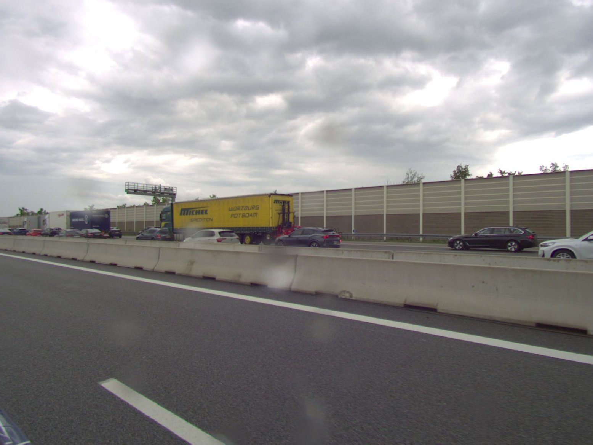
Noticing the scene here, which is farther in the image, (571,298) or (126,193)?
(126,193)

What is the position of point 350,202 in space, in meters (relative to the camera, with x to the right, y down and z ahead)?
(6.16, -2.20, 43.80)

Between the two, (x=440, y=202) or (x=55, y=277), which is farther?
(x=440, y=202)

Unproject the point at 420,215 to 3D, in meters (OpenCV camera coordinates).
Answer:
(12.38, -0.64, 38.13)

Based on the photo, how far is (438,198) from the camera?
122ft

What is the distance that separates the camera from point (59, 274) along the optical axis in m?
11.9

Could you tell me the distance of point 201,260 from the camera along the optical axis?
1095 cm

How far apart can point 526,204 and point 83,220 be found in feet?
172

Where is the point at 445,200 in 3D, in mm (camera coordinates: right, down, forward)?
(14355, -2053, 36637)

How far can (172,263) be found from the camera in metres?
11.9

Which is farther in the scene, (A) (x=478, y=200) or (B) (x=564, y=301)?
(A) (x=478, y=200)

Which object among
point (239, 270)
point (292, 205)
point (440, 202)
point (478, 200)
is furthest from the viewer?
point (440, 202)

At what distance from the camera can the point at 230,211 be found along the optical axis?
31.7m

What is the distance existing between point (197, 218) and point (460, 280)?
3094 centimetres

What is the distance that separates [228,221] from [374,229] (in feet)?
56.3

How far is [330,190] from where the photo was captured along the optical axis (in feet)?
149

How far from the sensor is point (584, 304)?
5146mm

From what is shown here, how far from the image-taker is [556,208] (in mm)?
30835

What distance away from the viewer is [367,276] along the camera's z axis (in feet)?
24.2

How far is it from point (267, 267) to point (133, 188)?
56.0m

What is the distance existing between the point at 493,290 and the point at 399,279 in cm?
156

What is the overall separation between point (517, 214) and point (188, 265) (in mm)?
30678

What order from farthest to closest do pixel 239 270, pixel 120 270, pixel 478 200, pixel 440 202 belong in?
pixel 440 202, pixel 478 200, pixel 120 270, pixel 239 270
